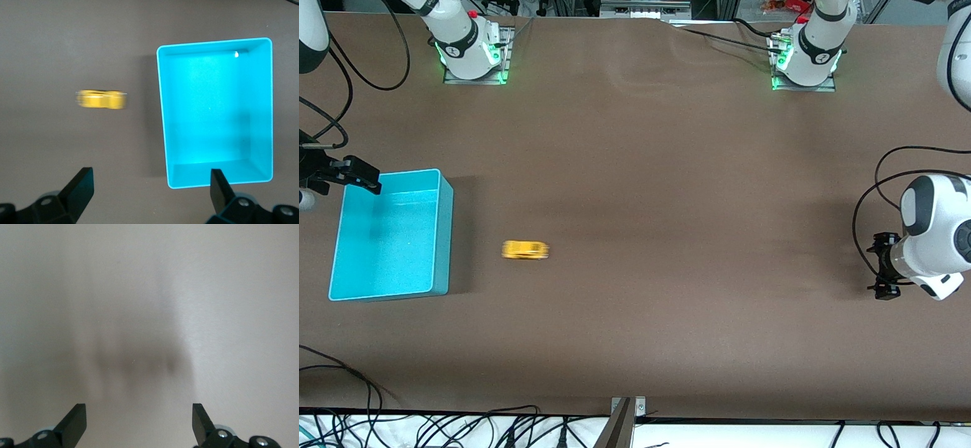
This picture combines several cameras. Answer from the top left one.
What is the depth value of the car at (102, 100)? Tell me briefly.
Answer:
51.0 centimetres or so.
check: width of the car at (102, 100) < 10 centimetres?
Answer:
yes
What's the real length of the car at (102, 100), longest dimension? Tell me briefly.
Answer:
Probably 13.1 centimetres.
